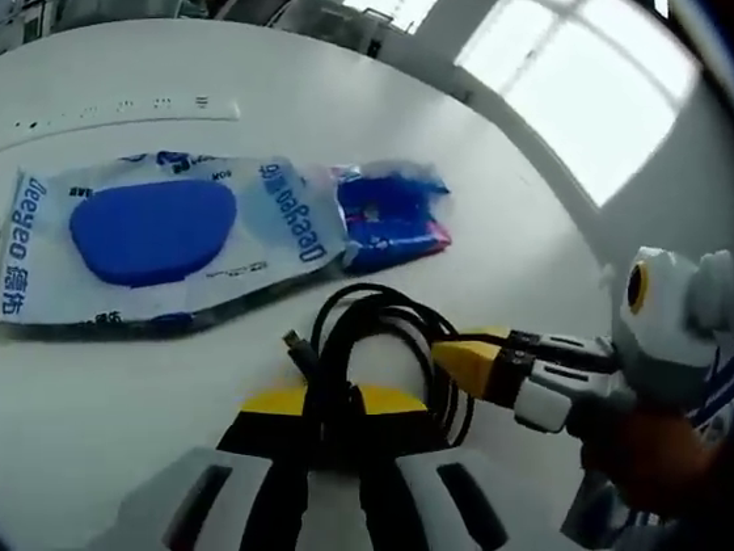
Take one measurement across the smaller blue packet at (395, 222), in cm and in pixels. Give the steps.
Real size: about 8.4 cm
Edges: (390, 162), (400, 264)
Size in the image = sqrt((400 - 390)^2 + (264 - 162)^2) = 102 px
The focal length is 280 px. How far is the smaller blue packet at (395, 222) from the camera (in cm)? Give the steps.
Depth = focal length * real size / size in the image = 280 * 8.4 / 102 = 23.1 cm
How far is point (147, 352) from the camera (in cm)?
10.8
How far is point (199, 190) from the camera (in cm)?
16.2
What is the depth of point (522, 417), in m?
0.09
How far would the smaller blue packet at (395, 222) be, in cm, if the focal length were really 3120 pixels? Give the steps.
Depth = focal length * real size / size in the image = 3120 * 8.4 / 102 = 256.9 cm
